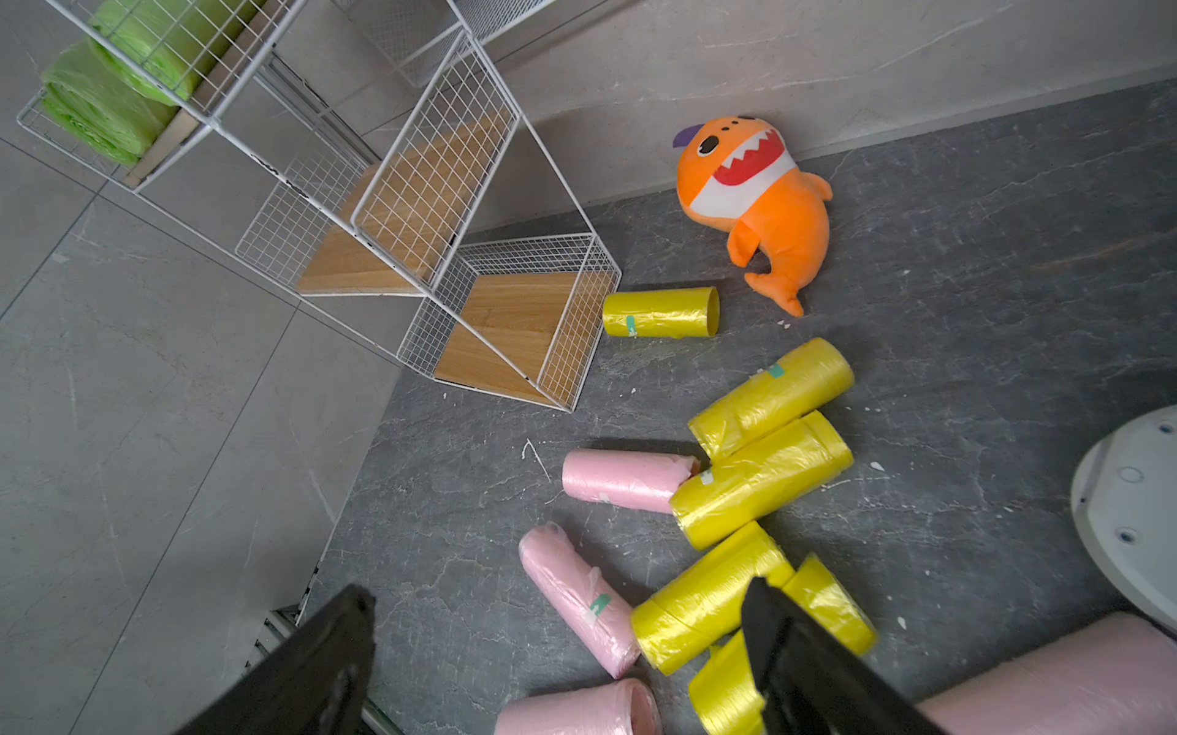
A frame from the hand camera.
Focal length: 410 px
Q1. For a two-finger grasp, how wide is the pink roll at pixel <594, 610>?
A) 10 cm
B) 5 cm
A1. B

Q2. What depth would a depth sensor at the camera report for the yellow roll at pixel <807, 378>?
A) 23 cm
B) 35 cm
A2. B

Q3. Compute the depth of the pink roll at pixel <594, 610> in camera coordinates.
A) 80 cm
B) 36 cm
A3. B

